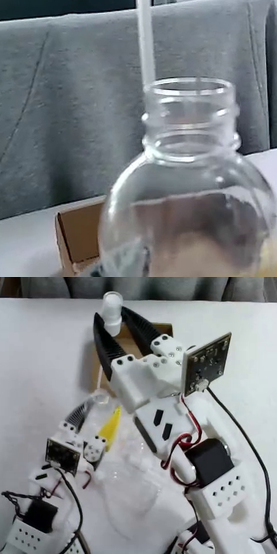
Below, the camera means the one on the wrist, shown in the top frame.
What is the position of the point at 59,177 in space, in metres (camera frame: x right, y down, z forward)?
(-0.094, 0.047, 0.542)

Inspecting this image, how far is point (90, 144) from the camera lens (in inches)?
20.77

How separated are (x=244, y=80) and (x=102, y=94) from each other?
166 millimetres

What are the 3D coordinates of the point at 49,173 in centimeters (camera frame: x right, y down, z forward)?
(-10.5, 4.2, 53.9)

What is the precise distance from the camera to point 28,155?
0.524 m

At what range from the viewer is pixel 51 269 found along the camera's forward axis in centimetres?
42.3

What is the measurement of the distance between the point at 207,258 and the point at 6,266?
39.1 cm

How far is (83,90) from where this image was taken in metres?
0.504

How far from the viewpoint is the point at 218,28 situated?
490 mm

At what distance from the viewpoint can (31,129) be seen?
0.514m

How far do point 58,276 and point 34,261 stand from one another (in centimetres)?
4.4

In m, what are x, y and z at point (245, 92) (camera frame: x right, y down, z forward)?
(0.128, -0.056, 0.523)

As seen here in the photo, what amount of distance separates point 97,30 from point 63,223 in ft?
0.699

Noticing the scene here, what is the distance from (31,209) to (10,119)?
114 mm

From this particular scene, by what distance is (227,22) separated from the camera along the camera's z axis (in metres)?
0.489

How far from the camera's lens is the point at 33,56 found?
48.6cm

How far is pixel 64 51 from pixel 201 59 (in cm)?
14.9

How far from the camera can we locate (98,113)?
0.516 meters
